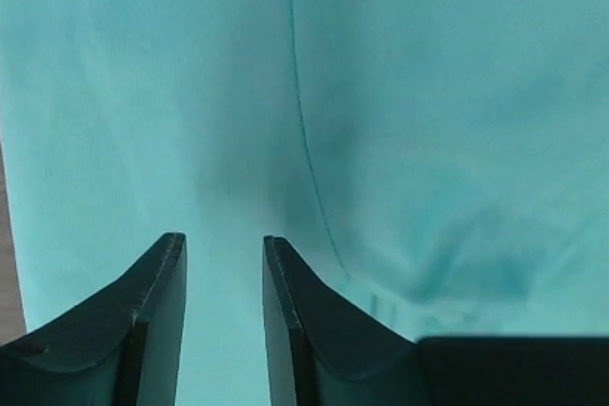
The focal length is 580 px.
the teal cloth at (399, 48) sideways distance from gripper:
0.05 m to the right.
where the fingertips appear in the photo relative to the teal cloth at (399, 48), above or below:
Below.
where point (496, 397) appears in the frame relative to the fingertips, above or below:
Below.
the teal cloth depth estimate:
0.15 m.
